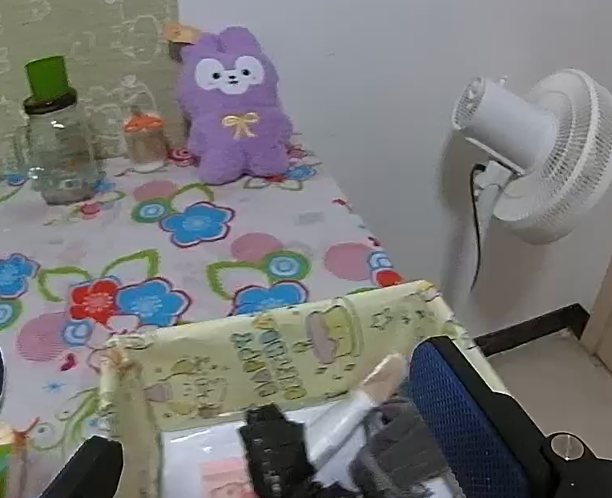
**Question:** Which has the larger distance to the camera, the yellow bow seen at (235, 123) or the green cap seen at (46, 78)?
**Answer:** the yellow bow

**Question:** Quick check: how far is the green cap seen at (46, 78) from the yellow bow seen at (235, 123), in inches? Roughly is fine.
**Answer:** about 9 inches

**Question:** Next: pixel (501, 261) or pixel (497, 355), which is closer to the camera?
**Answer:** pixel (501, 261)

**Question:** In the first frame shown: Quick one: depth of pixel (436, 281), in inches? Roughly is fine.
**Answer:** about 41 inches

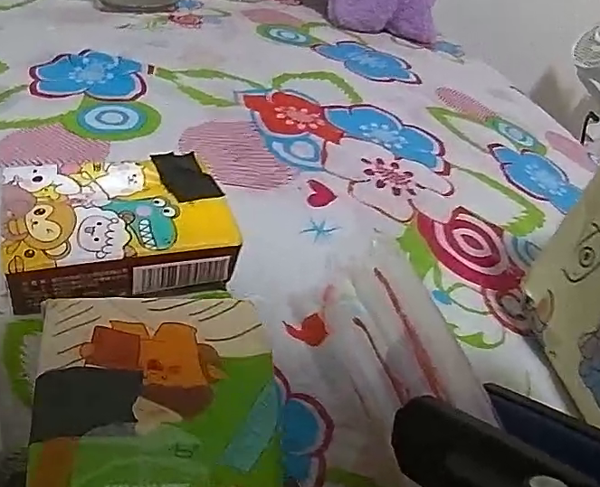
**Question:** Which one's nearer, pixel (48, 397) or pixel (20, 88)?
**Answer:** pixel (48, 397)

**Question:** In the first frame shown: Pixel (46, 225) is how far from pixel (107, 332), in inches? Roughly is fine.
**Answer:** about 9 inches

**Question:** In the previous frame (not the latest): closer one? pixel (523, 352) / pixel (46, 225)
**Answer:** pixel (46, 225)

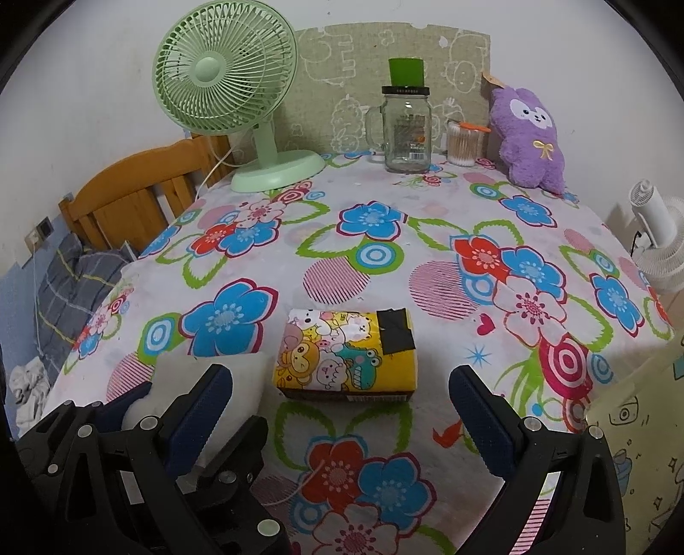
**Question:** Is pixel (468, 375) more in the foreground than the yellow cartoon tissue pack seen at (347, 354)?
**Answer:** yes

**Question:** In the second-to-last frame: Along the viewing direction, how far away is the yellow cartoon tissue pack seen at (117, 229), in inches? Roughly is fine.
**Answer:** about 6 inches

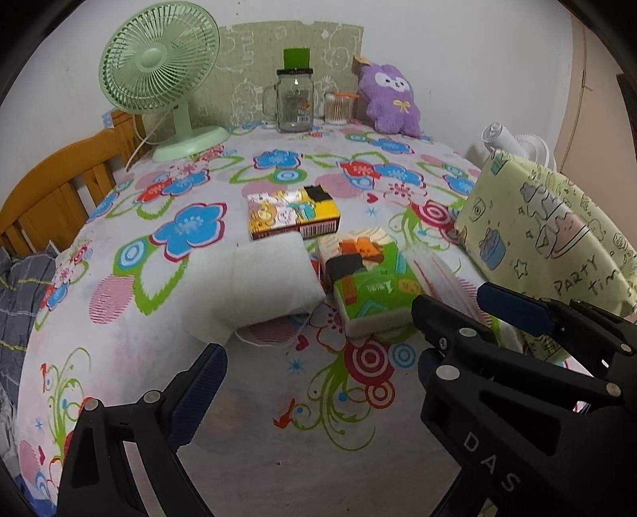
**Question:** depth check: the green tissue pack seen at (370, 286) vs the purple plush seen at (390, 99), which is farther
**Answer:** the purple plush

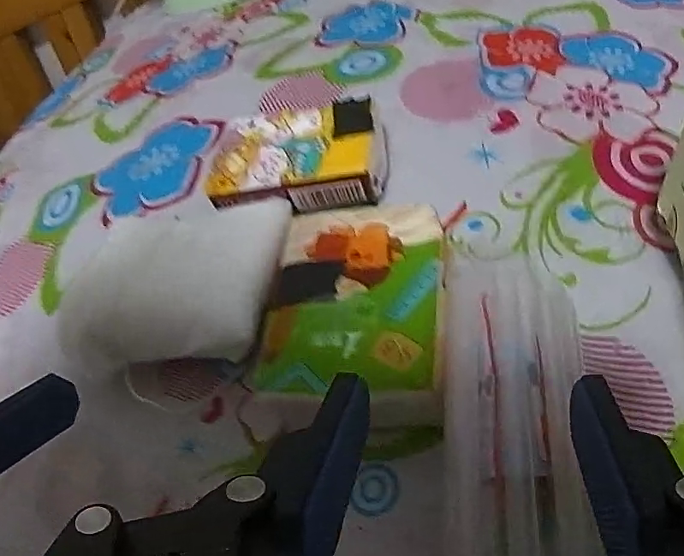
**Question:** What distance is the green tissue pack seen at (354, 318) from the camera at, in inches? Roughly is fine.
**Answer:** about 6 inches

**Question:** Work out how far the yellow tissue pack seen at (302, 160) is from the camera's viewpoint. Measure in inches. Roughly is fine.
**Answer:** about 8 inches

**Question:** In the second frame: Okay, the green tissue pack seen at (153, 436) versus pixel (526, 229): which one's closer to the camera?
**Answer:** the green tissue pack seen at (153, 436)

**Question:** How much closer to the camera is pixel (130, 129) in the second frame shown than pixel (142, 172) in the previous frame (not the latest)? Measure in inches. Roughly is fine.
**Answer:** 3 inches

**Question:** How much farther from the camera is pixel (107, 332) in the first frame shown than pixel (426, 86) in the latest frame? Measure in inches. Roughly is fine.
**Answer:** 5 inches

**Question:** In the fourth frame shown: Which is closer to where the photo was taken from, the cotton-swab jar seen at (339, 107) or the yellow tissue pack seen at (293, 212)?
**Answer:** the yellow tissue pack

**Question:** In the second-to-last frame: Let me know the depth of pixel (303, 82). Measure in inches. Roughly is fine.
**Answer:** about 14 inches

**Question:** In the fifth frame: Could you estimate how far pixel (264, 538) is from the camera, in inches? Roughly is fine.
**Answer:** about 3 inches

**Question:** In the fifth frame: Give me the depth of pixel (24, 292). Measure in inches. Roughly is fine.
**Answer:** about 10 inches

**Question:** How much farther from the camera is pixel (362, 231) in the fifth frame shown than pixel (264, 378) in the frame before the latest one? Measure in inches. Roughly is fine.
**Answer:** 2 inches

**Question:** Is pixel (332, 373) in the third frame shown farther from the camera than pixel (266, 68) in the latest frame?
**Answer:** no

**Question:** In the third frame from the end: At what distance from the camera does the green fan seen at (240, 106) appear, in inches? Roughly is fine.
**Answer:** about 10 inches

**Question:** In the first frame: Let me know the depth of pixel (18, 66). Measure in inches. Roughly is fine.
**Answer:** about 23 inches

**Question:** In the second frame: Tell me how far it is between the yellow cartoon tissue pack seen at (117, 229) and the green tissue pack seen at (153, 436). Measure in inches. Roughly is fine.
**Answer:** about 3 inches

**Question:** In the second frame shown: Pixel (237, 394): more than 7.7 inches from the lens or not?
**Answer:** no

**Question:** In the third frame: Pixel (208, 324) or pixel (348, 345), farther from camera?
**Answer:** pixel (208, 324)

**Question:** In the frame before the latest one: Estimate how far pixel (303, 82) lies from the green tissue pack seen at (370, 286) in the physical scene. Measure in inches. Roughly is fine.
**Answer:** about 17 inches

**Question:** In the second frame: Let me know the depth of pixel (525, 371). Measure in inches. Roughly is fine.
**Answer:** about 7 inches

